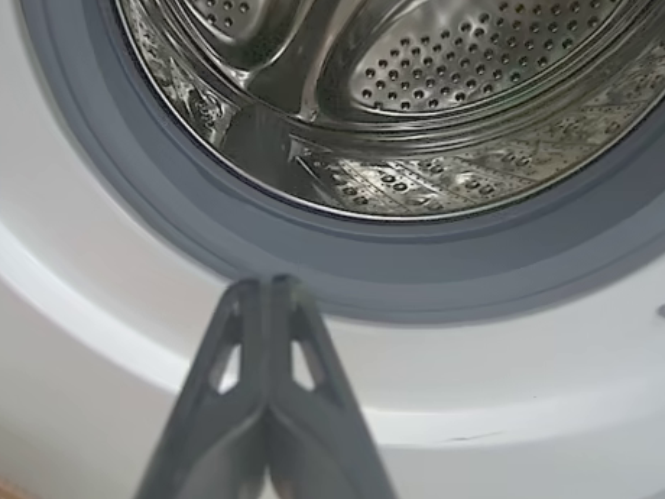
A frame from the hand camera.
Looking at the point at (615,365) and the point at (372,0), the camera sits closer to the point at (615,365).
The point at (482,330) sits 39 centimetres from the camera.
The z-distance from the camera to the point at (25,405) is 44 centimetres.
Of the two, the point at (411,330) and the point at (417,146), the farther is the point at (417,146).
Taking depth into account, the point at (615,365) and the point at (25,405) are 35 centimetres apart.
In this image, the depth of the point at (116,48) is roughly 38 centimetres.
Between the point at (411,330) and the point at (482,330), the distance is 4 centimetres.
